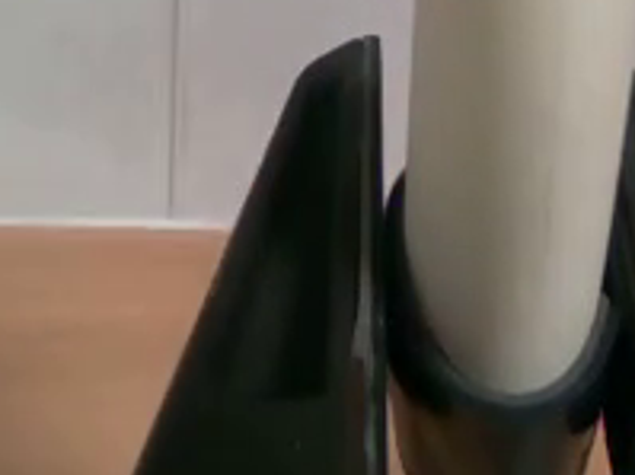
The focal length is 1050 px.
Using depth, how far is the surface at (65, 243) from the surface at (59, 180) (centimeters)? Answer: 7.3
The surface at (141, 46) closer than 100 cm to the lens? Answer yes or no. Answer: yes
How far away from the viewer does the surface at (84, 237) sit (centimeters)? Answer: 73.1
